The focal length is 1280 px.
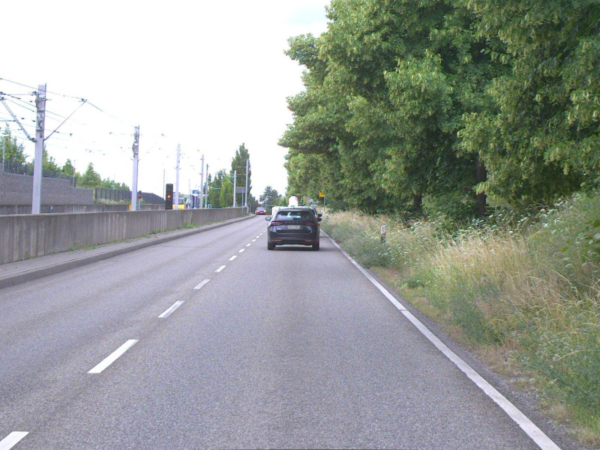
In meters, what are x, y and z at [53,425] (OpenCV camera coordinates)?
(-1.69, 1.37, 8.86)

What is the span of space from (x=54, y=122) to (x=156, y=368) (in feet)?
141

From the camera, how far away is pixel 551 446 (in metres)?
8.34

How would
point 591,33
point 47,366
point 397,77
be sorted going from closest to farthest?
point 47,366, point 591,33, point 397,77

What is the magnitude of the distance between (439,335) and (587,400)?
19.6 feet

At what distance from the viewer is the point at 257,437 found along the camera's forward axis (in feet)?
27.8

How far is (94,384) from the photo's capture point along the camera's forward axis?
35.9 feet

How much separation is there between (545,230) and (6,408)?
56.9 ft

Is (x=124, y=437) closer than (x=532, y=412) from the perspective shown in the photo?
Yes

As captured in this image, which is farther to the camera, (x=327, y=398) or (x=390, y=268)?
(x=390, y=268)

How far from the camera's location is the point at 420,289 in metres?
23.4

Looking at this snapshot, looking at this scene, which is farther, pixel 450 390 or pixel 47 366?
pixel 47 366

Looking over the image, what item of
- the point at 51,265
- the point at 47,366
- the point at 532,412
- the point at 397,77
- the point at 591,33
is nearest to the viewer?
the point at 532,412

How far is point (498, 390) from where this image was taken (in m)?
10.7

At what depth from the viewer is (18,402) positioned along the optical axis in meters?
10.0

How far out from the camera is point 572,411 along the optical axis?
940 cm

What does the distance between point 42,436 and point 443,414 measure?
9.53ft

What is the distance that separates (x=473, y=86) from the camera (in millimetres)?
27245

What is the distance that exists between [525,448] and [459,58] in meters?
20.7

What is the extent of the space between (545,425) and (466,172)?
20802 mm

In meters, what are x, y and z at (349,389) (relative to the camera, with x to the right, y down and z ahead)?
(0.42, 1.38, 10.91)

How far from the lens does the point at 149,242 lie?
4454 centimetres

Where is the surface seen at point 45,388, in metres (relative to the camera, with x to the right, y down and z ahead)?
(-2.13, 1.35, 10.74)
